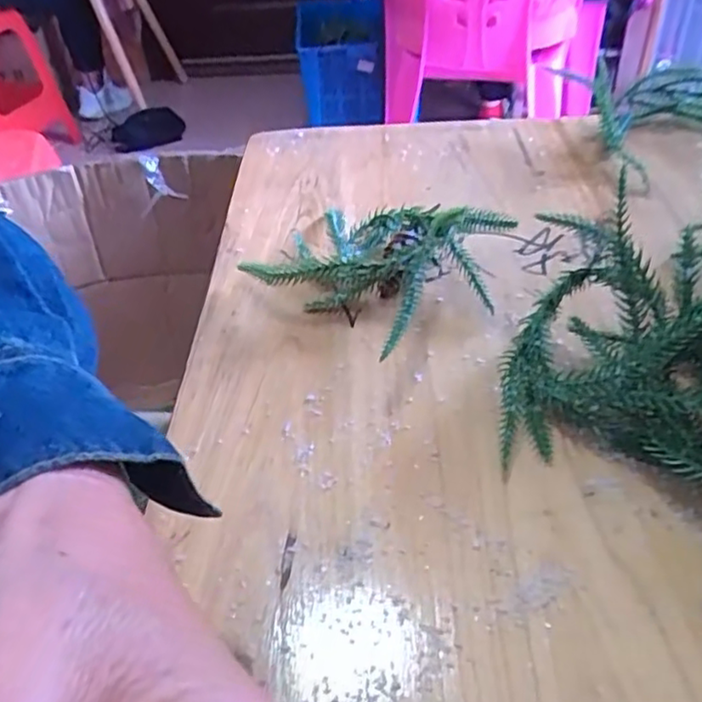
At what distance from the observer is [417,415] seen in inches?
11.46

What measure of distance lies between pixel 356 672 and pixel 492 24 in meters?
1.518

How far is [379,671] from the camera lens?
213mm

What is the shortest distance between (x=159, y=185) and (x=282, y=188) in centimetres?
69.1

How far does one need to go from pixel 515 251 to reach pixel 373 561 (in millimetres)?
211

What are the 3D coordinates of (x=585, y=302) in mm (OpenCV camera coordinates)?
(116, -24, 327)

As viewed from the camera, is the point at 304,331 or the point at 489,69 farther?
the point at 489,69

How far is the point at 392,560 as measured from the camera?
0.241 m

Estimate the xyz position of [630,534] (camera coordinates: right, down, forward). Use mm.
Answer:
(103, 68, 243)

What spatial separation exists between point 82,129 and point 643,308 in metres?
2.505

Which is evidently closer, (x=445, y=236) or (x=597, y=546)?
(x=597, y=546)

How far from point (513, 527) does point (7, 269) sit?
20.3 cm

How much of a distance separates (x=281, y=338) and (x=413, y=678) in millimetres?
177

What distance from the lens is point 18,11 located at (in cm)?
206.0

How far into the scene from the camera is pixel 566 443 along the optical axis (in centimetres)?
27.6

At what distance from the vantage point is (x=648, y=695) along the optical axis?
20.2 cm

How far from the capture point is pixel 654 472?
0.852 feet

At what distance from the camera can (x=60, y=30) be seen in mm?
2273

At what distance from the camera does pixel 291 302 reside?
355 mm

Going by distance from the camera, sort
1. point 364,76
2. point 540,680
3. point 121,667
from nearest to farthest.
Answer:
point 121,667 < point 540,680 < point 364,76

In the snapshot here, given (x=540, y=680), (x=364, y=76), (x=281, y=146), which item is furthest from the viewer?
(x=364, y=76)

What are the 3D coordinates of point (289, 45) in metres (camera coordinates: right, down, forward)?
(-0.243, -1.205, 2.605)

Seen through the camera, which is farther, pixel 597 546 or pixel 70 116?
pixel 70 116
